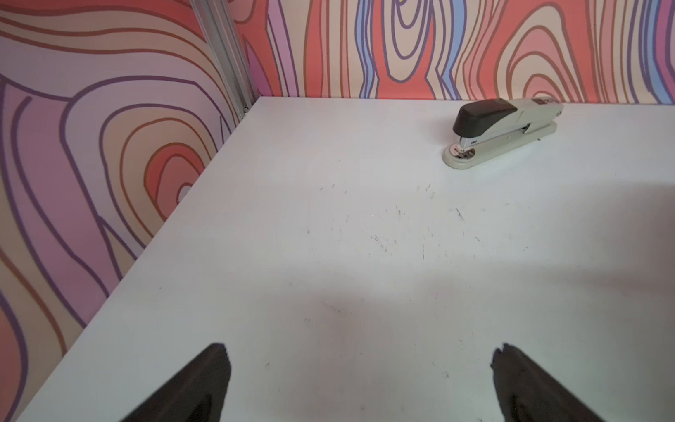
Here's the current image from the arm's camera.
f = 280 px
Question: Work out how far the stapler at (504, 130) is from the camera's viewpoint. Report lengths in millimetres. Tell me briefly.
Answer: 281 mm, roughly.

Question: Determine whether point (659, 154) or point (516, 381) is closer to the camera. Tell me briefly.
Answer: Going with point (516, 381).

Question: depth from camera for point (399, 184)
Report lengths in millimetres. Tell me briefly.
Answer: It's roughly 305 mm from the lens.

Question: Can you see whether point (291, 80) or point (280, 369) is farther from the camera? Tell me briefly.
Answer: Probably point (291, 80).

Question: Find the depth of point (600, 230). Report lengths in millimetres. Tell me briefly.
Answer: I'd estimate 233 mm.

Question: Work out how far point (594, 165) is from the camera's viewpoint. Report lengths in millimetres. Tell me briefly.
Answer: That's 281 mm.

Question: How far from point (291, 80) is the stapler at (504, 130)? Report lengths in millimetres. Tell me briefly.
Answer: Around 336 mm, point to point.

